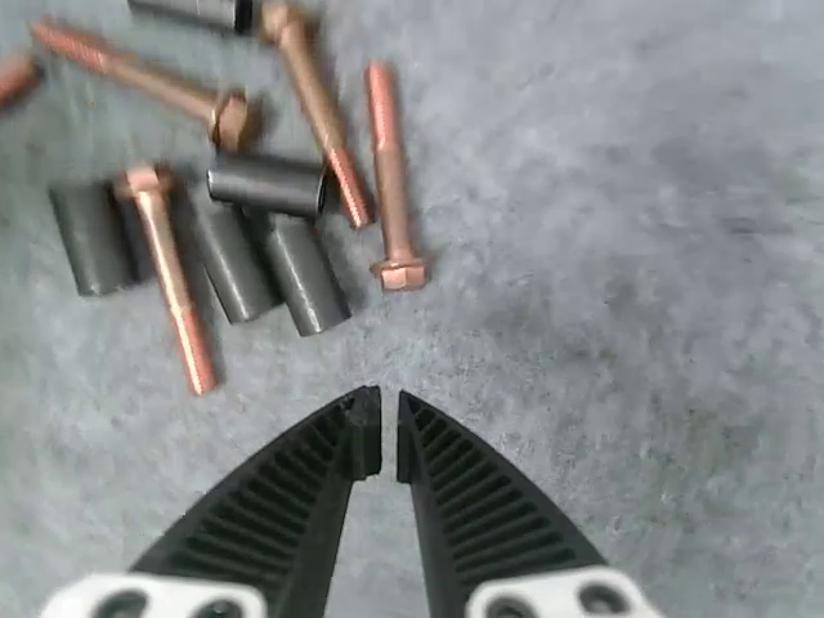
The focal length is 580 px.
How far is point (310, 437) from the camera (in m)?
0.113
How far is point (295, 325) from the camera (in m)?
0.197
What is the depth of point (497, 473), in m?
0.102
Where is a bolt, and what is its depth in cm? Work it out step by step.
Position in the image: (389, 174)
Edges: (393, 74), (400, 290)
Apparent size = sqrt((400 - 393)**2 + (290 - 74)**2) = 216 px
Actual size ~ 7.6 cm
Distance from the camera = focal length * actual size / apparent size = 580 * 7.6 / 216 = 20.4 cm
